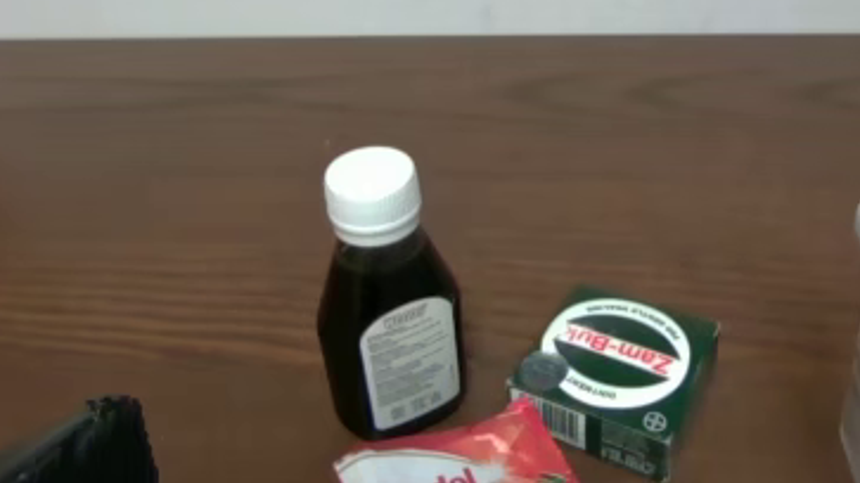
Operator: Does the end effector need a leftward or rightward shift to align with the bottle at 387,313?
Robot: left
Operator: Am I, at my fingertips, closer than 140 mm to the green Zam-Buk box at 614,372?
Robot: no
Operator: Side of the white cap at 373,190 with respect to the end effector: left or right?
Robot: left
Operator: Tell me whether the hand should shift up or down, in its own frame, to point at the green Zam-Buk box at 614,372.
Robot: down
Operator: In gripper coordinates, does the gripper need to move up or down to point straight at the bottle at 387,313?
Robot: down
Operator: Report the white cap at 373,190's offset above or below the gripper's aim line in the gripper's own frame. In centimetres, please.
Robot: down 4.4
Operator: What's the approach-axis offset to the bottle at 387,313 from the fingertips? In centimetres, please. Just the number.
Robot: 13.8
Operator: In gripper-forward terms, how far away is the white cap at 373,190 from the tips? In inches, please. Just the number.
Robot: 5.6
